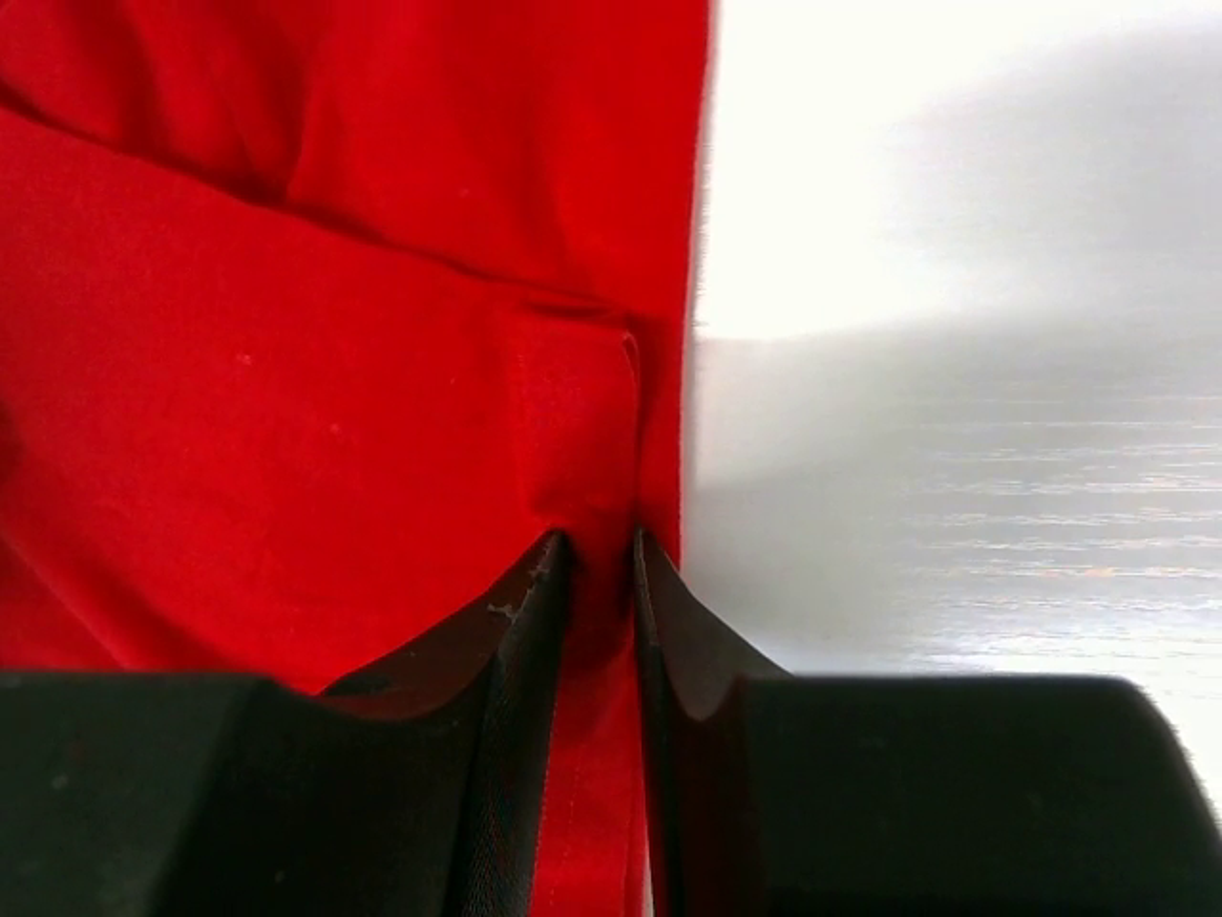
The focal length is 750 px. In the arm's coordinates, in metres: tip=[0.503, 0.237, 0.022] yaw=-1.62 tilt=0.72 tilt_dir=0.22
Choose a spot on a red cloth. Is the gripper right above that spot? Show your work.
Red cloth: pixel (346, 258)
Where the gripper would land: (598, 549)
Error right in the picture ≈ -0.046 m
Error up in the picture ≈ 0.056 m
Picture right, in the arm's axes = (cos(yaw), sin(yaw)) = (cos(-1.62), sin(-1.62)) = (-0.049, -0.999)
Picture up, in the arm's axes = (-sin(yaw), cos(yaw)) = (0.999, -0.049)
Move = error right · picture right + error up · picture up = -0.046 · (-0.049, -0.999) + 0.056 · (0.999, -0.049) = (0.058, 0.043) m
Goal = tip + move = (0.503, 0.237) + (0.058, 0.043) = (0.561, 0.280) m
Length of the move = √(0.058² + 0.043²) = 0.072 m
Lined up (within 0.02 m)? 0.072 ≥ 0.02, so no
